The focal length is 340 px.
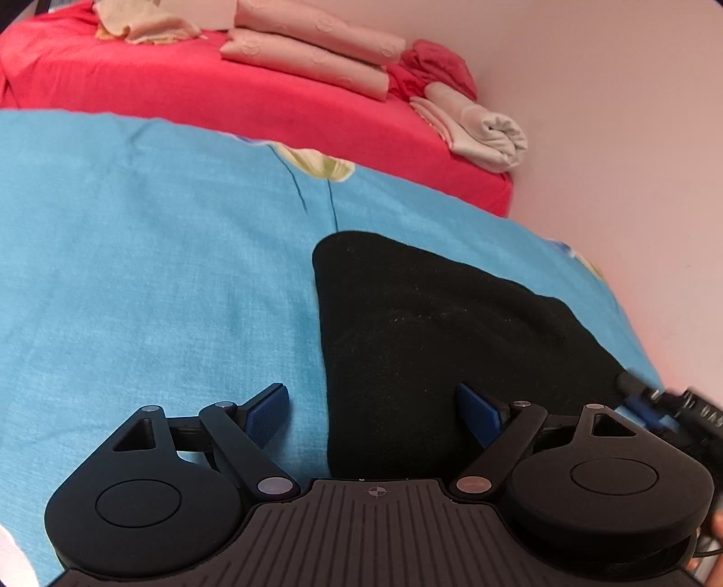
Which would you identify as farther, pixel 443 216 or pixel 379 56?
pixel 379 56

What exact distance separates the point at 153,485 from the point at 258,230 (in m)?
0.215

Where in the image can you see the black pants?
(434, 333)

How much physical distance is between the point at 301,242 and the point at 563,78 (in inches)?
44.77

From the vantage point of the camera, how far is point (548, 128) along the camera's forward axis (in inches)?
34.41

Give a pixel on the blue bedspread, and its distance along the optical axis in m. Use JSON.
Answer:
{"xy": [149, 270], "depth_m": 0.178}

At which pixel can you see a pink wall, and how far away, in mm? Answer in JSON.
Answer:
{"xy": [623, 135], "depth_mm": 632}

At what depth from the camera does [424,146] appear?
0.778 metres

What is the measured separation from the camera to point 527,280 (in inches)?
14.95

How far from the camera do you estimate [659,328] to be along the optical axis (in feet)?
1.761

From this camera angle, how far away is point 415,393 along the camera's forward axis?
14.5cm

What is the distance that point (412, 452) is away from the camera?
130 millimetres

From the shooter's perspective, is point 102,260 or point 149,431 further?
point 102,260

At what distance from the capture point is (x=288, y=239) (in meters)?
0.248

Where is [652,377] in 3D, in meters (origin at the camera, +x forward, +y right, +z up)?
(0.430, 0.489, -0.126)

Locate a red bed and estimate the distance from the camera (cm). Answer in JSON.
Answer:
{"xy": [253, 100], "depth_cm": 58.9}

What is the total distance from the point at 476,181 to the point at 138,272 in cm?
89.6

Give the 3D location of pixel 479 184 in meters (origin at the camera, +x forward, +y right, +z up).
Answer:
(0.893, 0.301, 0.347)

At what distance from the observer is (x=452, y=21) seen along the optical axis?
985mm

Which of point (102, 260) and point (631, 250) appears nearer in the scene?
point (102, 260)

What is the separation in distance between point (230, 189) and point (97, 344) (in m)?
0.173

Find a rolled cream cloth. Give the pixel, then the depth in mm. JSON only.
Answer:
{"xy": [493, 134], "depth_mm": 787}
